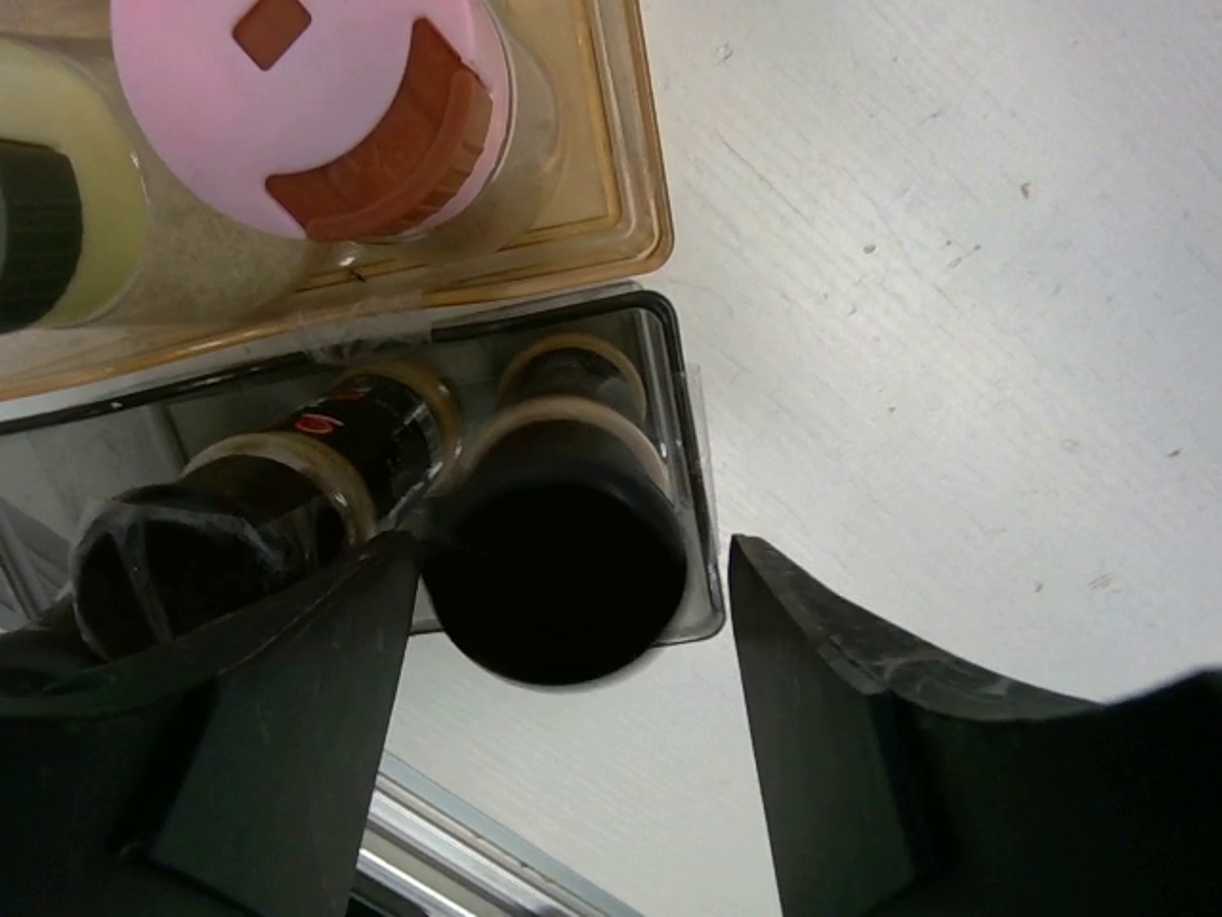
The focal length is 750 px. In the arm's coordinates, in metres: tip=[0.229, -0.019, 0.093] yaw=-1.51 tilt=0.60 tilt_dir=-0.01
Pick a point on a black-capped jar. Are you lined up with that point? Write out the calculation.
Black-capped jar: at (554, 574)
Spot straight below the gripper: (569, 550)
Offset right in the image ≈ -0.002 m
Offset up in the image ≈ 0.014 m (measured in the arm's xy plane; from this camera angle, the point appears below the landing spot)
Image right, in the arm's axes = (cos(yaw), sin(yaw)) = (cos(-1.51), sin(-1.51)) = (0.061, -0.998)
Image up, in the arm's axes = (-sin(yaw), cos(yaw)) = (0.998, 0.061)
Move = offset right × image right + offset up × image up = -0.002 × (0.061, -0.998) + 0.014 × (0.998, 0.061) = (0.014, 0.003) m
New position = tip + move = (0.229, -0.019) + (0.014, 0.003) = (0.243, -0.016) m
Length of the move = √(0.014² + 0.003²) = 0.014 m
Lined up (within 0.02 m)? 0.014 < 0.02, so yes
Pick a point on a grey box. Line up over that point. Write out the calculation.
Grey box: at (682, 411)
Spot straight below the gripper: (569, 550)
Offset right in the image ≈ 0.025 m
Offset up in the image ≈ 0.025 m
Image right, in the arm's axes = (cos(yaw), sin(yaw)) = (cos(-1.51), sin(-1.51)) = (0.061, -0.998)
Image up, in the arm's axes = (-sin(yaw), cos(yaw)) = (0.998, 0.061)
Move = offset right × image right + offset up × image up = 0.025 × (0.061, -0.998) + 0.025 × (0.998, 0.061) = (0.026, -0.023) m
New position = tip + move = (0.229, -0.019) + (0.026, -0.023) = (0.255, -0.042) m
Length of the move = √(0.026² + (-0.023)²) = 0.035 m
Lined up before the move (within 0.02 m)? 0.035 ≥ 0.02, so no
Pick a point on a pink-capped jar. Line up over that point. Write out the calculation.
Pink-capped jar: at (306, 86)
Spot straight below the gripper: (569, 550)
Offset right in the image ≈ -0.032 m
Offset up in the image ≈ 0.078 m
Image right, in the arm's axes = (cos(yaw), sin(yaw)) = (cos(-1.51), sin(-1.51)) = (0.061, -0.998)
Image up, in the arm's axes = (-sin(yaw), cos(yaw)) = (0.998, 0.061)
Move = offset right × image right + offset up × image up = -0.032 × (0.061, -0.998) + 0.078 × (0.998, 0.061) = (0.076, 0.037) m
New position = tip + move = (0.229, -0.019) + (0.076, 0.037) = (0.305, 0.018) m
Length of the move = √(0.076² + 0.037²) = 0.085 m
Lined up before the move (within 0.02 m)? 0.085 ≥ 0.02, so no
